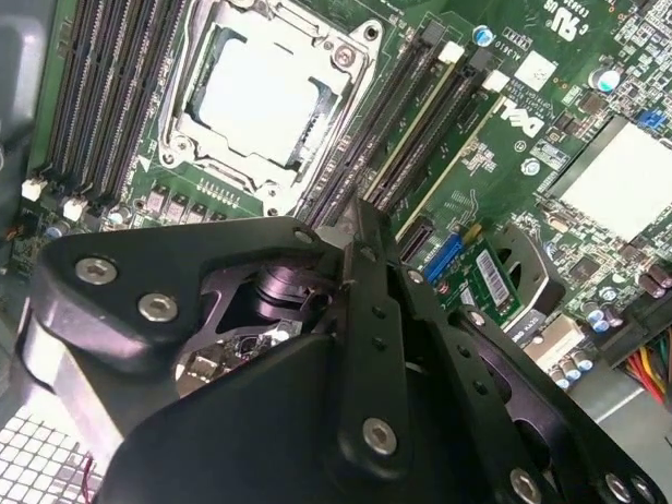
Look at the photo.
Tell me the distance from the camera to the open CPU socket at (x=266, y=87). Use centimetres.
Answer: approximately 18.0 centimetres
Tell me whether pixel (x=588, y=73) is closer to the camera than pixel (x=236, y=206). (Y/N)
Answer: Y
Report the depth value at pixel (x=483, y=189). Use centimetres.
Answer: approximately 20.5 centimetres
